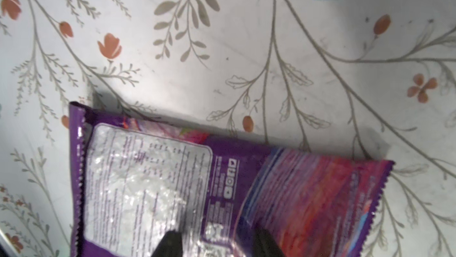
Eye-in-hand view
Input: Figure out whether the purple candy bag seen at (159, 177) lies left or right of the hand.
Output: left
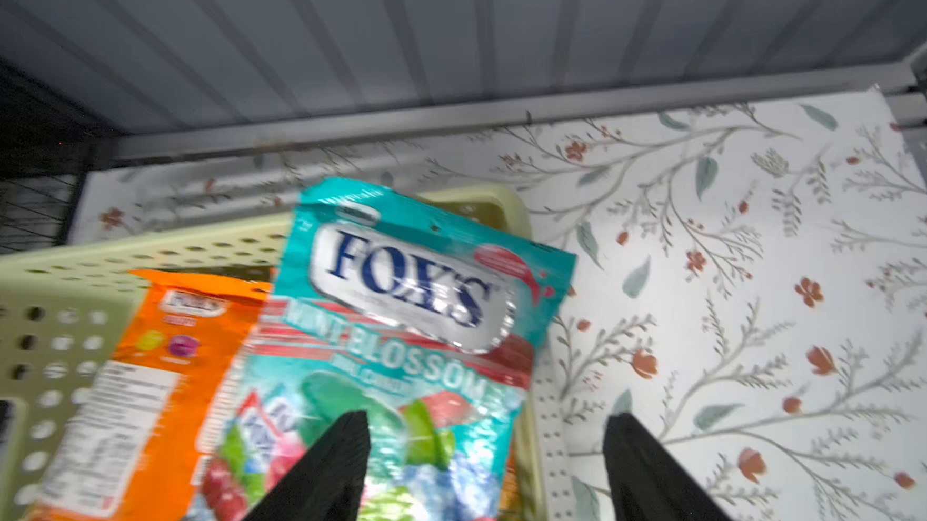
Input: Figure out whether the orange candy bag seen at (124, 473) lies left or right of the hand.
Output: left
